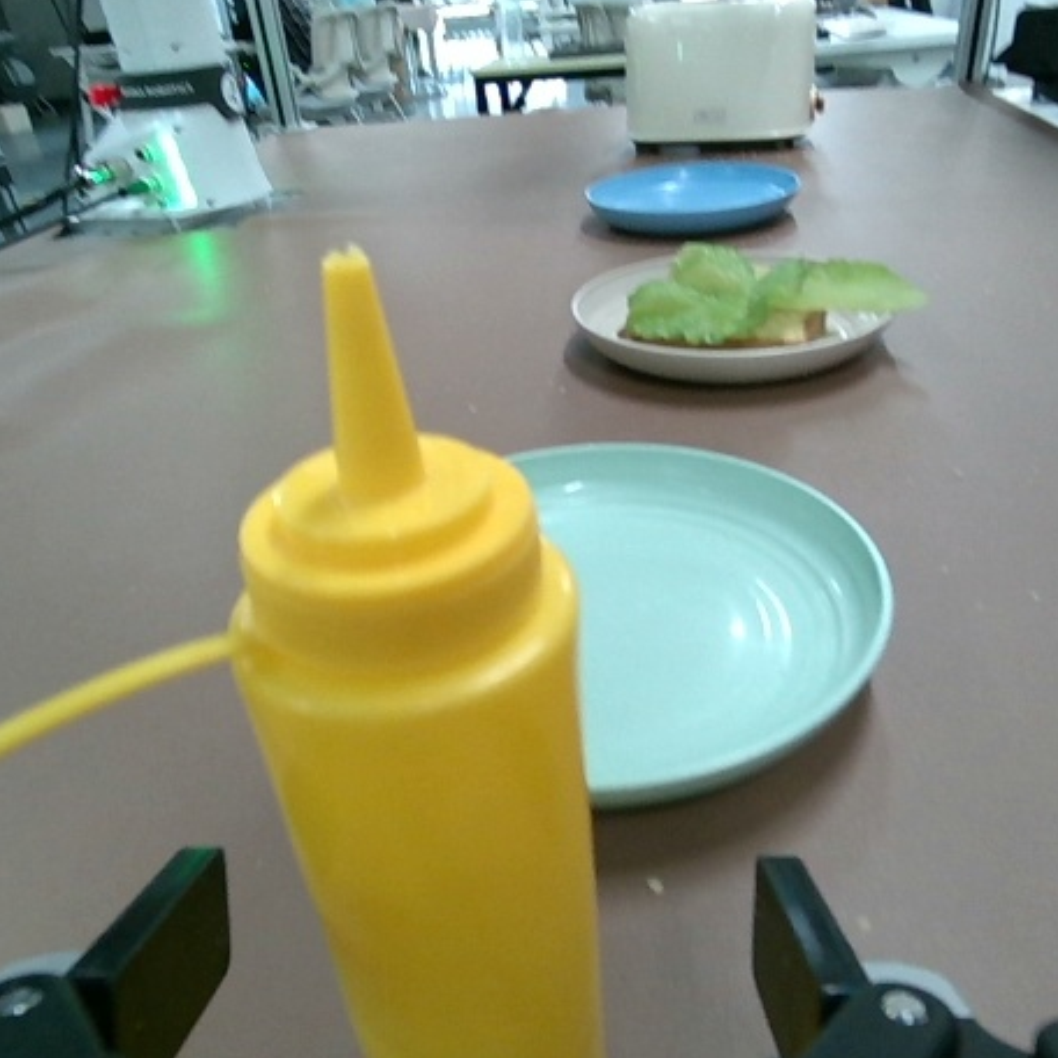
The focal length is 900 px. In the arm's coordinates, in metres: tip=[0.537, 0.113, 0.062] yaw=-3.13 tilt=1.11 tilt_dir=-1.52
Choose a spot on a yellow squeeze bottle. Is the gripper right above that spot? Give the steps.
Yellow squeeze bottle: pixel (425, 752)
Spot straight below the gripper: (499, 873)
Gap right in the image ≈ 0.000 m
Gap up in the image ≈ -0.029 m, after correcting for the viewing angle (in raw pixels, the point is above the landing spot)
Image right, in the arm's axes = (cos(yaw), sin(yaw)) = (cos(-3.13), sin(-3.13)) = (-1.000, -0.012)
Image up, in the arm's axes = (-sin(yaw), cos(yaw)) = (0.012, -1.000)
Move = gap right × image right + gap up × image up = 0.000 × (-1.000, -0.012) + (-0.029) × (0.012, -1.000) = (0.000, 0.029) m
Goal = tip + move = (0.537, 0.113) + (0.000, 0.029) = (0.537, 0.142) m
Distance to move = √(0.000² + 0.029²) = 0.029 m
Lined up (within 0.02 m)? 0.029 ≥ 0.02, so no
